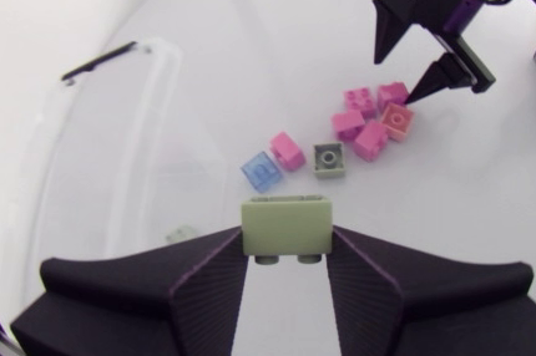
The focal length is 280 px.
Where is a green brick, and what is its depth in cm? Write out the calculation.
Position in the image: (286, 220)
Edge pixels: (242, 230), (332, 228)
Size in pixels = sqrt((332 - 242)**2 + (230 - 228)**2) = 90 px
True size ~ 3.1 cm
Distance = focal length * true size / size in pixels = 280 * 3.1 / 90 = 9.6 cm
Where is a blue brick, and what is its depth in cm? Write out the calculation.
Position in the image: (261, 169)
Edge pixels: (252, 160), (271, 184)
Size in pixels = sqrt((271 - 252)**2 + (184 - 160)**2) = 31 px
True size ~ 3.4 cm
Distance = focal length * true size / size in pixels = 280 * 3.4 / 31 = 30.7 cm
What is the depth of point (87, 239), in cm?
33.8
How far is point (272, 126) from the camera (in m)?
0.340
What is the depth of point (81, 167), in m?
0.403
